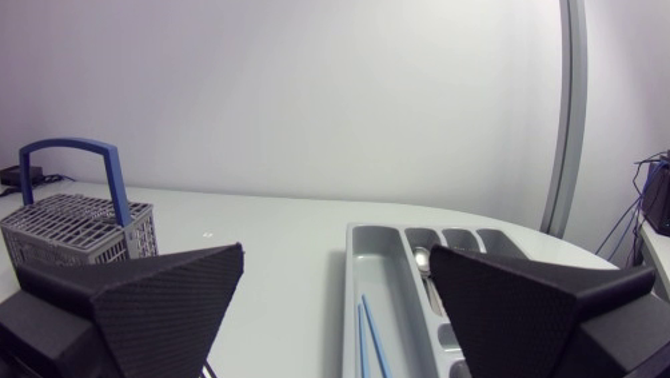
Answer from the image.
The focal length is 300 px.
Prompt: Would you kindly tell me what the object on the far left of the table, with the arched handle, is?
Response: It is a grey plastic cutlery basket with a blue handle.

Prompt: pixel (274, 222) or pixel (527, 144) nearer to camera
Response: pixel (274, 222)

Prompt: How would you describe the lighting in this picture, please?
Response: Bright, with a slight purple tint at left.

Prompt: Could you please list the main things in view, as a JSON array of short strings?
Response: ["grey basket with a blue handle", "grey compartment tray", "blue chopsticks", "metal utensil", "white table", "black gripper fingers", "white wall", "cables"]

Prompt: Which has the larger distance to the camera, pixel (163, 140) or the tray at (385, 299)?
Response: pixel (163, 140)

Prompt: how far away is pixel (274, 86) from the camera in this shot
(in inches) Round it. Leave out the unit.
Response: 29

